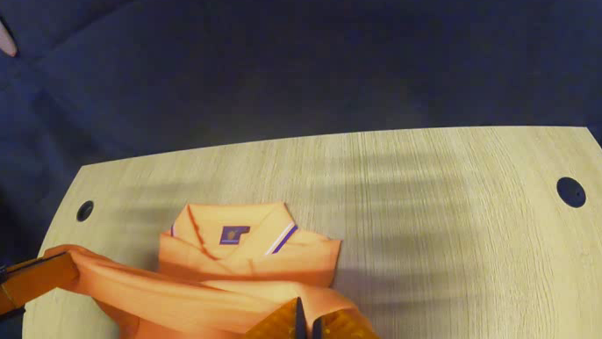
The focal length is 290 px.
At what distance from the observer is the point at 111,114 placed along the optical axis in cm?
40.9

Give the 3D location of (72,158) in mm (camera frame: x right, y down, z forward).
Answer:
(-599, -44, 548)

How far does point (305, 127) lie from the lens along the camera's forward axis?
42.5cm

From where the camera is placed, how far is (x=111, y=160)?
0.549 meters

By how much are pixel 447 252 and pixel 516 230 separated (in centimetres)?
9.6

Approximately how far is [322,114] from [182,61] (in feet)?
0.699

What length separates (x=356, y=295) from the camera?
25.3 cm

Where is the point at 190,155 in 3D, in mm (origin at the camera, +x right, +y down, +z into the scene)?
(-201, -30, 480)

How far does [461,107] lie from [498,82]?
0.239ft

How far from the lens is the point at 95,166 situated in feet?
1.843

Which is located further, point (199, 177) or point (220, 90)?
point (199, 177)

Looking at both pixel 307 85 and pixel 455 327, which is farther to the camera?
pixel 307 85

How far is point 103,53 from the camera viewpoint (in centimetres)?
28.8

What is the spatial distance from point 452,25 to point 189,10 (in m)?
0.289

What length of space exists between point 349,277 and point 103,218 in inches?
18.07

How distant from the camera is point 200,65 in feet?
1.057

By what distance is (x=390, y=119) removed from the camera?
38.9 centimetres

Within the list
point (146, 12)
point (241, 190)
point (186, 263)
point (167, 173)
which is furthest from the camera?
point (167, 173)

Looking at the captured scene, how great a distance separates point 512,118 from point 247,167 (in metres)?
0.433

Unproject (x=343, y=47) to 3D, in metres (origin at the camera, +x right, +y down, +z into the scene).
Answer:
(0.048, -0.159, 0.290)

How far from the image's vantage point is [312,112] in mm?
394

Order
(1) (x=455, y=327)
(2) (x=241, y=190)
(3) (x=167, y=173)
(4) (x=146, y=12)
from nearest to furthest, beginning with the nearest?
(1) (x=455, y=327) → (4) (x=146, y=12) → (2) (x=241, y=190) → (3) (x=167, y=173)
